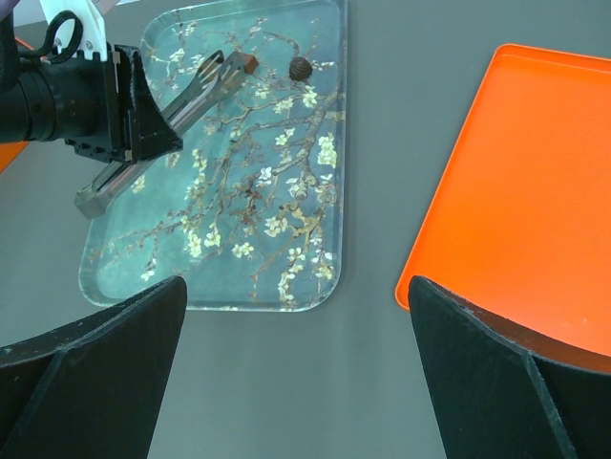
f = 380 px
Is the blossom-print tray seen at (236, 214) less than 140 millimetres from the gripper's fingertips?
[A] No [B] Yes
A
